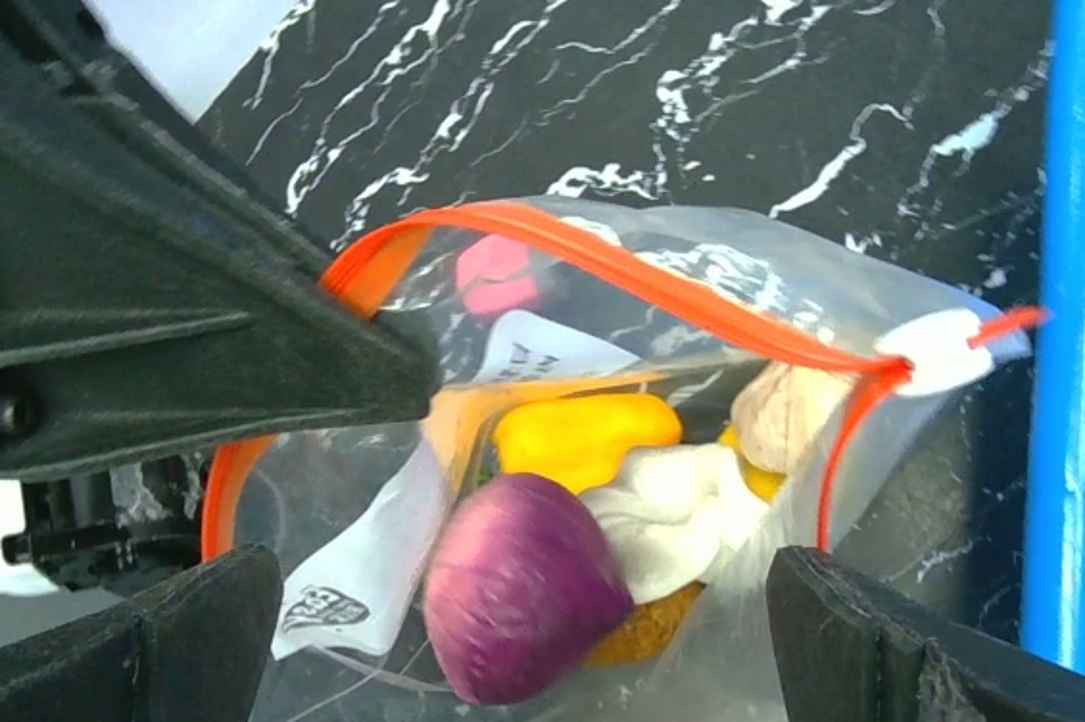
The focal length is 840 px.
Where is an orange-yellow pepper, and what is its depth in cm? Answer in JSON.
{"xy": [563, 438], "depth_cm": 34.0}
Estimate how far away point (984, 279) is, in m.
0.361
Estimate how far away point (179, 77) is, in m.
0.565
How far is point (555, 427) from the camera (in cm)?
34.1
